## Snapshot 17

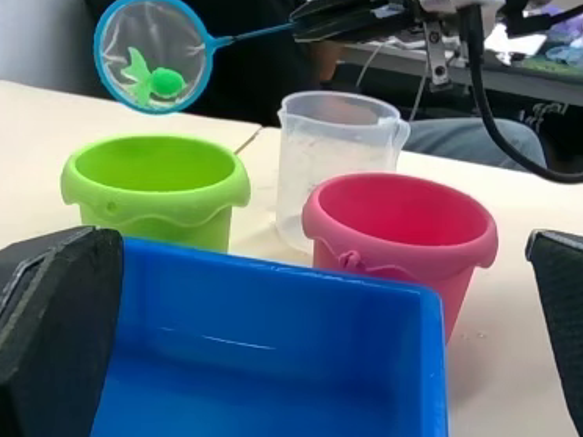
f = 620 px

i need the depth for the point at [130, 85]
39.5 centimetres.

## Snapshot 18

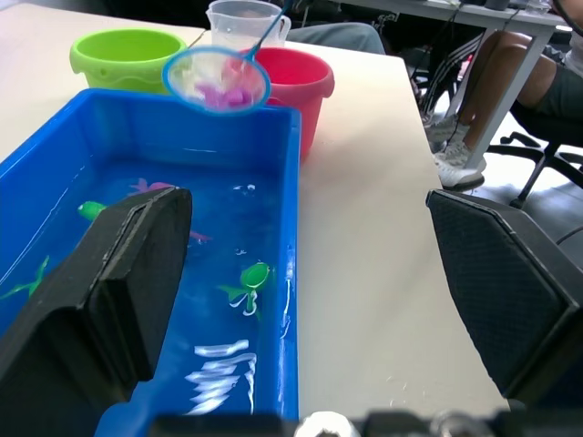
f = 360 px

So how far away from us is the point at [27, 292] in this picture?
22.0 centimetres.

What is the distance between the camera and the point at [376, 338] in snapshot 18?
23.0 centimetres.

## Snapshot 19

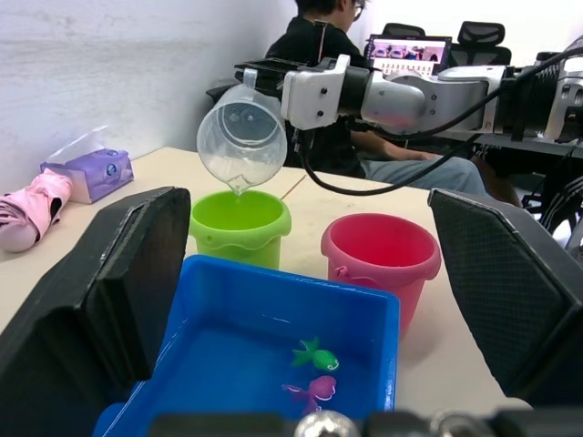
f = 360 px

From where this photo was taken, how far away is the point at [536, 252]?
6.2 centimetres.

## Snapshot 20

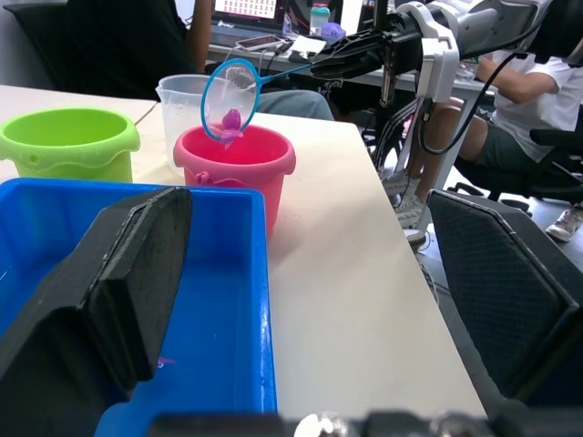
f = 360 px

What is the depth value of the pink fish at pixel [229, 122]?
34.0 centimetres.

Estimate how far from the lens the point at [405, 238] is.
38.3 centimetres.

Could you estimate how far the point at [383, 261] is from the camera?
34.7 centimetres.

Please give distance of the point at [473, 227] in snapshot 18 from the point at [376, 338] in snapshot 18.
17.2 centimetres.

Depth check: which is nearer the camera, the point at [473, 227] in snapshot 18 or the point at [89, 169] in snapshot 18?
The point at [473, 227] in snapshot 18.

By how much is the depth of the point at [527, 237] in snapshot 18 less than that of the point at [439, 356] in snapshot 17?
18.2 centimetres.

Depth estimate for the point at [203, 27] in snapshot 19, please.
92.5 centimetres.

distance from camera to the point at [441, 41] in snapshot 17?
35.8 centimetres.

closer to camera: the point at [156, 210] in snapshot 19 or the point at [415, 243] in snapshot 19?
The point at [156, 210] in snapshot 19.

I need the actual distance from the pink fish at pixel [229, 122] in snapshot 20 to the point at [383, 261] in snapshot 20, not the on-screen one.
19.9 centimetres.

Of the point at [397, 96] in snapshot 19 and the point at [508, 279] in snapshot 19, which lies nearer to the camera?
The point at [508, 279] in snapshot 19.

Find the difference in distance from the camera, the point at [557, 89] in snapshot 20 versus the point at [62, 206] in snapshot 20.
85.7 centimetres.

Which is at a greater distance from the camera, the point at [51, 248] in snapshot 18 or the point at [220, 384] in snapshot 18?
The point at [51, 248] in snapshot 18.

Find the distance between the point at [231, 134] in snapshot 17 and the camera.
71.6 centimetres.

